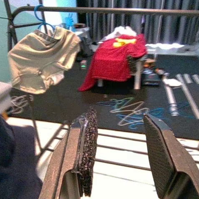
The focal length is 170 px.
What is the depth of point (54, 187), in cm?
6.2
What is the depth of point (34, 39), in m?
0.628
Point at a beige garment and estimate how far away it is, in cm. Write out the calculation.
Position in the image: (42, 57)
Endpoints: (13, 87), (70, 30)
Span in pixels = √((70 - 13)² + (87 - 30)²) = 81 px
Physical span ≈ 31.9 cm
Depth = focal length · physical span / span in pixels = 170 · 31.9 / 81 = 67.0 cm
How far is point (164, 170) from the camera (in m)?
0.076
